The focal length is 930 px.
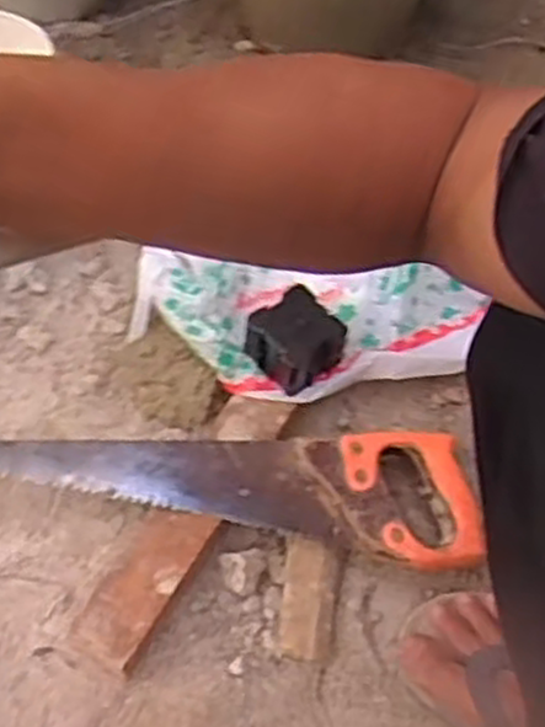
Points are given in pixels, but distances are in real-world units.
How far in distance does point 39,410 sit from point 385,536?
322 millimetres

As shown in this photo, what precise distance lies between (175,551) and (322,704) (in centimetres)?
15.6

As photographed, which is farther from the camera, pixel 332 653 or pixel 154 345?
pixel 154 345

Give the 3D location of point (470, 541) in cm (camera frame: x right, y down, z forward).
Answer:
(15.5, 13.9, 74.7)

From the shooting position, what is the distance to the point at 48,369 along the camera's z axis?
85.6 centimetres

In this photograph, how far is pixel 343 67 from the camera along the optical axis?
13.93 inches

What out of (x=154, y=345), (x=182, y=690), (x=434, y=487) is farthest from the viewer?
(x=154, y=345)

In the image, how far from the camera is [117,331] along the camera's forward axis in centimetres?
87.9

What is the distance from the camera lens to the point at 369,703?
718 mm

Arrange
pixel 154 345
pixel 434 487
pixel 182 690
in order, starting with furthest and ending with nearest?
1. pixel 154 345
2. pixel 434 487
3. pixel 182 690

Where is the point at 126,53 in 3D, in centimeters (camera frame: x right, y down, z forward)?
(-17.8, -37.7, 111.0)

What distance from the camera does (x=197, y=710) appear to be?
0.686 m

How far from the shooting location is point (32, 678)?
0.692m

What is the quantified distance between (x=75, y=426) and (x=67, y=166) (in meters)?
0.545

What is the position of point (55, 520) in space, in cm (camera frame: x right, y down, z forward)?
(-17.6, 12.7, 77.3)

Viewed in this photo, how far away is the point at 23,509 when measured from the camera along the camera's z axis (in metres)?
0.779

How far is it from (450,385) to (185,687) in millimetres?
338

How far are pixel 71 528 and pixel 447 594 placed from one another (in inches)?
11.93

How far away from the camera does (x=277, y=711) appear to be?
70.4cm

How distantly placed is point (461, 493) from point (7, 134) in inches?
22.02

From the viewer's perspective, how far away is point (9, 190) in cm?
29.0

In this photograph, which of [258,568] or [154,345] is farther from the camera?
[154,345]
